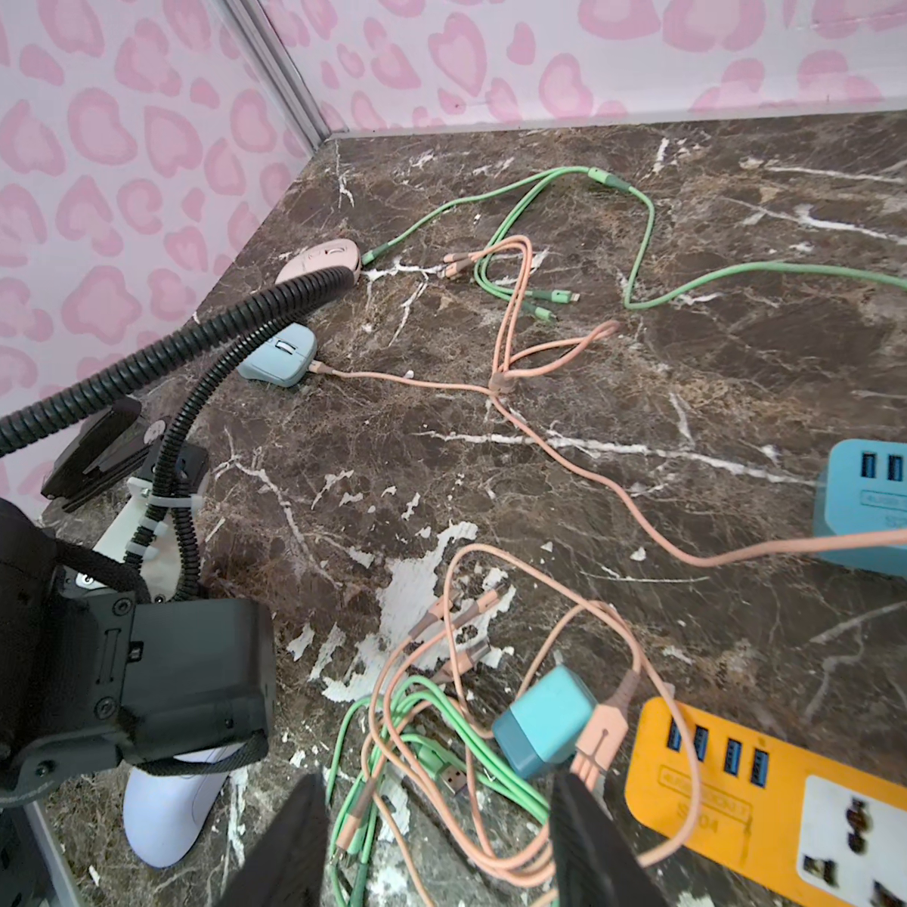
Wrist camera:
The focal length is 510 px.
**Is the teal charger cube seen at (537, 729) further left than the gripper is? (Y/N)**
N

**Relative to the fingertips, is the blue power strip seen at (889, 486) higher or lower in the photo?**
higher

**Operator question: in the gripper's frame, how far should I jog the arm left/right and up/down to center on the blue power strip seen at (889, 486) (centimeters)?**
right 20.5 centimeters; down 2.6 centimeters

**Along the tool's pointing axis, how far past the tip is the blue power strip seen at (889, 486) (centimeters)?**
around 13.8 centimeters

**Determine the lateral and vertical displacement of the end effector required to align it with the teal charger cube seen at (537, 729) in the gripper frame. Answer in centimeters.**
right 4.7 centimeters; down 12.3 centimeters

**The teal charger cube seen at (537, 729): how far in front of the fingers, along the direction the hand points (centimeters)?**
around 9.5 centimeters

